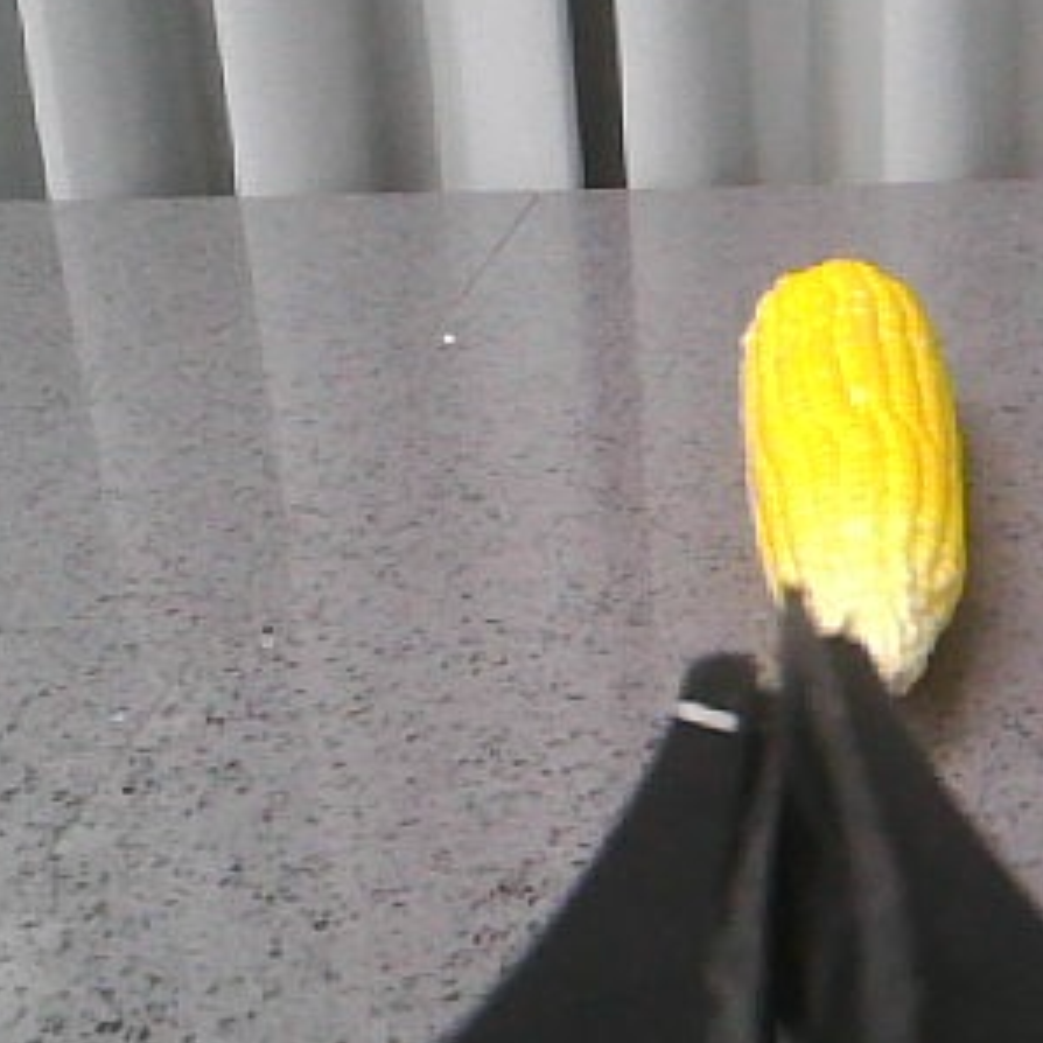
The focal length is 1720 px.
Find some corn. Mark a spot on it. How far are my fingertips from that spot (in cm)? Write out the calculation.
Where the fingertips would meet: at (799, 778), depth ≈ 11.7 cm
Corn: at (848, 390), depth ≈ 38.0 cm
Ahead = object depth - fingertip depth = 38.0 - 11.7 = 26.3 cm
Right of the fingertips ≈ 1.8 cm
Down from the fingertips ≈ -1.3 cm
Distance = √(ahead² + right² + down²) = √(26.3² + 1.8² + (-1.3)²) = 26.4 cm
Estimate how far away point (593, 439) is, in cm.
47.6
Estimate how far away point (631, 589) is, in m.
0.387
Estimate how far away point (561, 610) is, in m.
0.379
